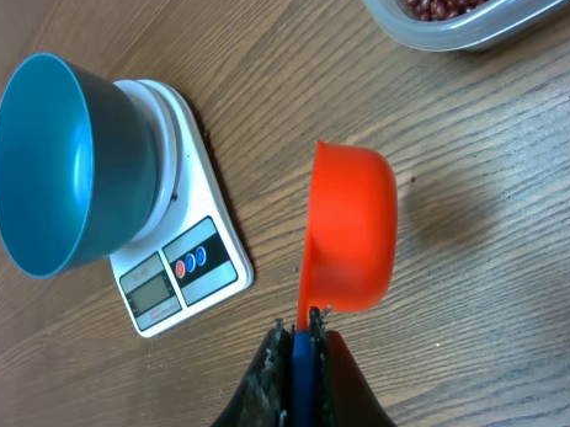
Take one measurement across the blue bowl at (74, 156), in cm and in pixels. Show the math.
Physical size ≈ 13.6 cm
Opposite edges: (73, 65), (73, 266)
Apparent size = 266 - 65 = 201 px
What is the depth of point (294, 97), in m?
0.29
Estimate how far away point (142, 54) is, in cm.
39.5
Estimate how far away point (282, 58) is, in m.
0.30
